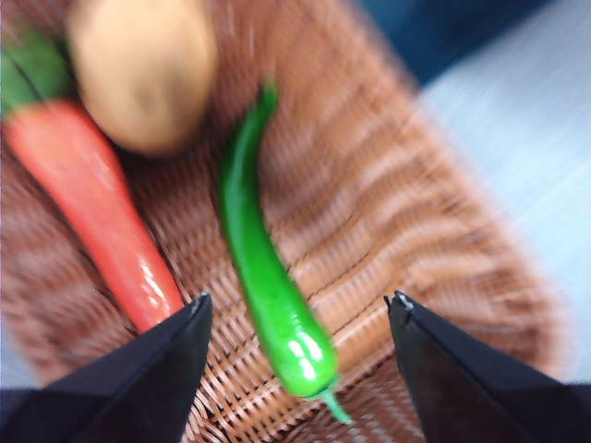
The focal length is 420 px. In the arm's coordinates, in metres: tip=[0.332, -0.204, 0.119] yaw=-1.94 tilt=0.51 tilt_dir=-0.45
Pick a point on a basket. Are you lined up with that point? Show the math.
Basket: at (374, 211)
Spot straight below the gripper: (296, 299)
Error right in the image ~ 0.045 m
Error up in the image ~ 0.049 m
Image right, in the arm's axes = (cos(yaw), sin(yaw)) = (cos(-1.94), sin(-1.94)) = (-0.361, -0.933)
Image up, in the arm's axes = (-sin(yaw), cos(yaw)) = (0.933, -0.361)
Move = error right * image right + error up * image up = 0.045 * (-0.361, -0.933) + 0.049 * (0.933, -0.361) = (0.029, -0.060) m
Target = tip + move = (0.332, -0.204) + (0.029, -0.060) = (0.361, -0.264) m
Distance to move = sqrt(0.029**2 + (-0.060)**2) = 0.067 m
Lined up (within 0.02 m)? 0.067 >= 0.02, so no
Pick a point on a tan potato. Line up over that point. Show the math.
Tan potato: at (144, 54)
Spot straight below the gripper: (296, 299)
Error right in the image ~ -0.067 m
Error up in the image ~ 0.108 m
Image right, in the arm's axes = (cos(yaw), sin(yaw)) = (cos(-1.94), sin(-1.94)) = (-0.361, -0.933)
Image up, in the arm's axes = (-sin(yaw), cos(yaw)) = (0.933, -0.361)
Move = error right * image right + error up * image up = -0.067 * (-0.361, -0.933) + 0.108 * (0.933, -0.361) = (0.125, 0.024) m
Target = tip + move = (0.332, -0.204) + (0.125, 0.024) = (0.457, -0.180) m
Distance to move = sqrt(0.125**2 + 0.024**2) = 0.127 m
Lined up to begin with (within 0.02 m)? 0.127 >= 0.02, so no
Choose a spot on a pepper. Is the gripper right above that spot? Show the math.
Pepper: at (52, 136)
Spot straight below the gripper: (296, 299)
Error right in the image ~ -0.113 m
Error up in the image ~ 0.078 m
Image right, in the arm's axes = (cos(yaw), sin(yaw)) = (cos(-1.94), sin(-1.94)) = (-0.361, -0.933)
Image up, in the arm's axes = (-sin(yaw), cos(yaw)) = (0.933, -0.361)
Move = error right * image right + error up * image up = -0.113 * (-0.361, -0.933) + 0.078 * (0.933, -0.361) = (0.114, 0.077) m
Target = tip + move = (0.332, -0.204) + (0.114, 0.077) = (0.446, -0.127) m
Distance to move = sqrt(0.114**2 + 0.077**2) = 0.138 m
Lined up (within 0.02 m)? 0.138 >= 0.02, so no
